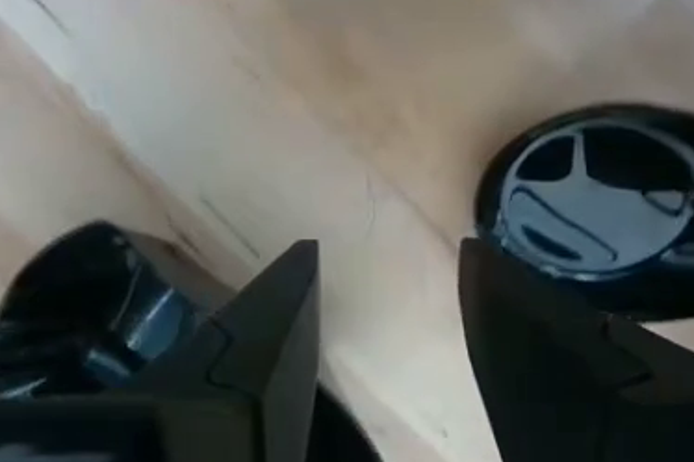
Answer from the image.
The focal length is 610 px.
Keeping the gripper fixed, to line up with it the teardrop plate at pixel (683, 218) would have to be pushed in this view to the left.
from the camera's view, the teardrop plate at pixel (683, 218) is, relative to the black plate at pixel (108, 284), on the right.
